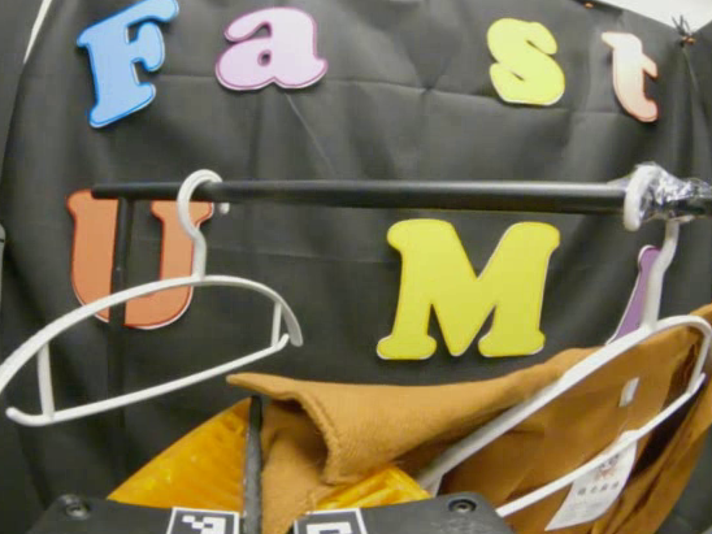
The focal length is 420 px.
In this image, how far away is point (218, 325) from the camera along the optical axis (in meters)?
0.712

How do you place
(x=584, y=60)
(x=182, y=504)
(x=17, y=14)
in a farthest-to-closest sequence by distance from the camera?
(x=584, y=60), (x=17, y=14), (x=182, y=504)

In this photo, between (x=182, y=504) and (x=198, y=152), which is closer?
(x=182, y=504)

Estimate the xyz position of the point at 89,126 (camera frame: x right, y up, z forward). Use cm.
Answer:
(-52.4, 31.1, 65.5)

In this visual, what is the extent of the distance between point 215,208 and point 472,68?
1.943 feet

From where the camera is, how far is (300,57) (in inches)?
27.15

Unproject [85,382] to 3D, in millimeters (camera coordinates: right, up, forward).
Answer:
(-532, -292, 690)

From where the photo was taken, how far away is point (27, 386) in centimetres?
65.0

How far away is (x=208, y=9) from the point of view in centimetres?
66.6

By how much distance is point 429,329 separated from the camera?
2.440ft

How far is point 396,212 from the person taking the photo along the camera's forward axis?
0.717m

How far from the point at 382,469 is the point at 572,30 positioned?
3.508 ft

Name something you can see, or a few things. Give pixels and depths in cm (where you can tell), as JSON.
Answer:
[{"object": "white hanger", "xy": [131, 346]}, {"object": "dark horizontal rail", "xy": [430, 195], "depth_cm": 20.9}, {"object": "brown garment", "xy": [417, 415]}]

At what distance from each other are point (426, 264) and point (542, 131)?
0.386 metres

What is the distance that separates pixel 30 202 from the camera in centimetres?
63.0

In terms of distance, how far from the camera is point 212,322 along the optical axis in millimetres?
711

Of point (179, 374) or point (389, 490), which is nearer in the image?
point (389, 490)

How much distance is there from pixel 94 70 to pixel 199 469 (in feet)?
2.928
